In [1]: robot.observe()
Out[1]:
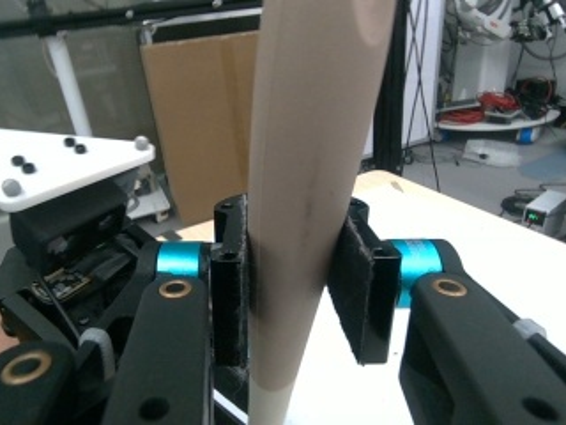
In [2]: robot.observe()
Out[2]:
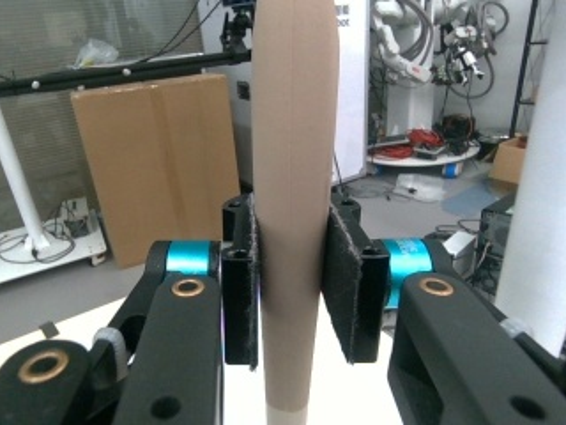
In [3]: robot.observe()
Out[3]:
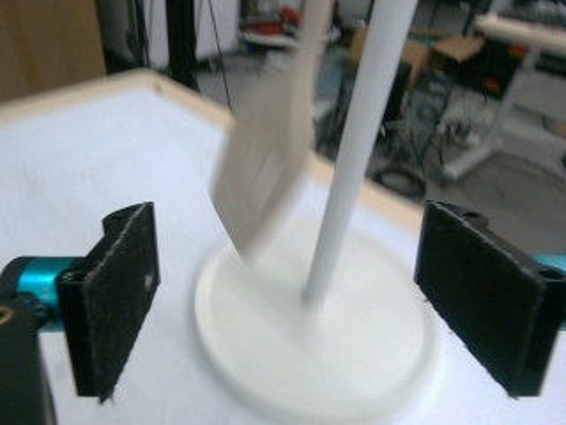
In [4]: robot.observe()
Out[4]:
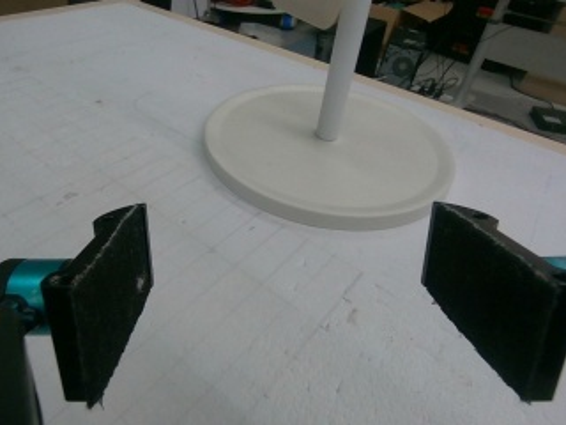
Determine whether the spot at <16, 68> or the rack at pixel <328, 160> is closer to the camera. The rack at pixel <328, 160>.
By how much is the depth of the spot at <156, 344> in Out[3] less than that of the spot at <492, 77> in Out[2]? 2.69 m.
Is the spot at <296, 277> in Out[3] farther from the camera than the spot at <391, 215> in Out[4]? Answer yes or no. Yes.
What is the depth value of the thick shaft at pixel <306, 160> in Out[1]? 0.08 m.
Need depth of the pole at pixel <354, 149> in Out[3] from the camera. 0.23 m.
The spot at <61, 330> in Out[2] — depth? 0.62 m.
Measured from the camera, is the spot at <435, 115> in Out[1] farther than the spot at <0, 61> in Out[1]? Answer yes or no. Yes.
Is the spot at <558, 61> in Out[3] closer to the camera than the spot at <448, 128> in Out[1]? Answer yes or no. Yes.
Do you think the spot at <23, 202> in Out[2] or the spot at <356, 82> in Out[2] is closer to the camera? The spot at <23, 202> in Out[2].
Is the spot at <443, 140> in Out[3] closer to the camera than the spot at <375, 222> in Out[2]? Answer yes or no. Yes.
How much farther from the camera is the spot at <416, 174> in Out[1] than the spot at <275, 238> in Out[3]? 1.99 m.
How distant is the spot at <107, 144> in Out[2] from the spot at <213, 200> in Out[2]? 0.61 m.
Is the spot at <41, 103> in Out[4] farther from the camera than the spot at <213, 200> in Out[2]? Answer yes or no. No.
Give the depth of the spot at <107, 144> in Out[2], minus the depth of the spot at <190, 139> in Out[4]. 1.40 m.
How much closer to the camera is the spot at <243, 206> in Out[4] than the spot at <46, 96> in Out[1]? 1.78 m.
